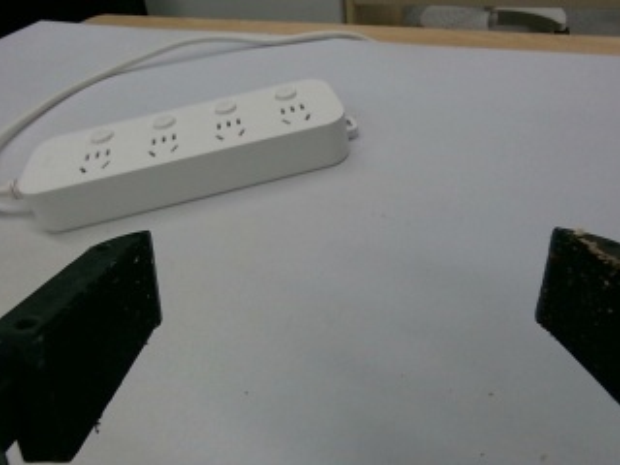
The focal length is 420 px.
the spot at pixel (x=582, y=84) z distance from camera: 315 millimetres
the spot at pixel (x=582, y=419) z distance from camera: 147 millimetres
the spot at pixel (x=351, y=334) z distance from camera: 183 millimetres
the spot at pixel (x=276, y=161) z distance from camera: 260 millimetres
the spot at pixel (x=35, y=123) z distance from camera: 378 millimetres
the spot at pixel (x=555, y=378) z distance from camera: 158 millimetres
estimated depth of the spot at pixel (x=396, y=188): 250 millimetres
